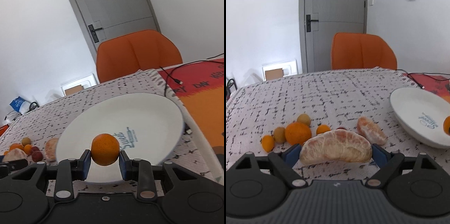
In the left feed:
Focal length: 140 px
depth to the spot at pixel (35, 29) (inches):
56
distance camera to the small round orange mandarin at (105, 149) (inches):
5
depth order the white ceramic plate at (149, 107) vs the spot at pixel (118, 191) - farther:
white ceramic plate at (149, 107)
closest between the spot at pixel (140, 22) and the spot at pixel (61, 105):
spot at pixel (61, 105)
camera-to-spot at pixel (65, 58) distance (inches):
65
the spot at pixel (159, 4) depth (from camera) (inches):
44
estimated depth of the spot at pixel (83, 82) (inches):
70
Distance (the white ceramic plate at (149, 107), the spot at pixel (65, 58)) (inches):
66
